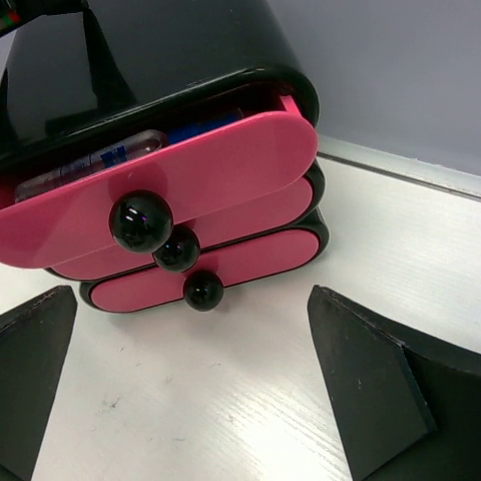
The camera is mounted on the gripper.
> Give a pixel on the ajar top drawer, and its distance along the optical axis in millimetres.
x=217, y=165, 185 millimeters
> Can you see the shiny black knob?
yes
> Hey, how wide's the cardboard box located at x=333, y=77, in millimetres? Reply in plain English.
This photo doesn't show any cardboard box.
